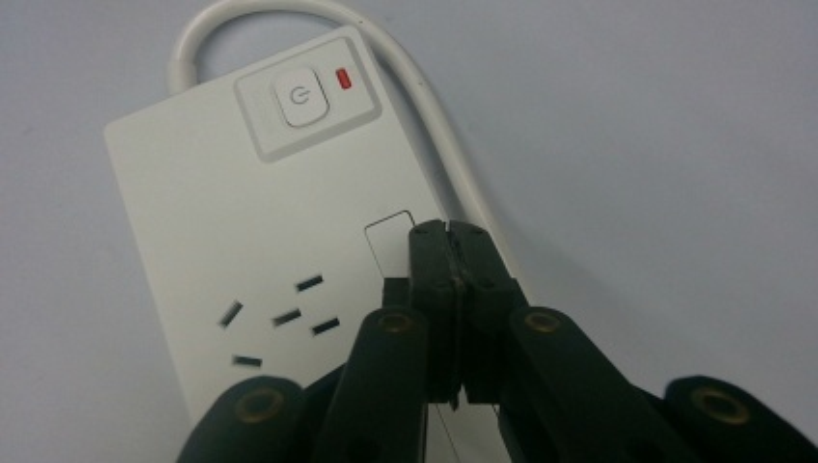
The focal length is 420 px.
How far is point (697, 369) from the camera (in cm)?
13.0
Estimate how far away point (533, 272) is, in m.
0.137
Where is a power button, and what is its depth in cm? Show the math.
Location: (299, 93)
Opposite edges: (280, 105), (321, 89)
Size in pixels = √((321 - 280)² + (105 - 89)²) = 44 px
True size ≈ 1.3 cm
Distance = focal length × true size / size in pixels = 420 × 1.3 / 44 = 12.4 cm
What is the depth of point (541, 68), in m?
0.151
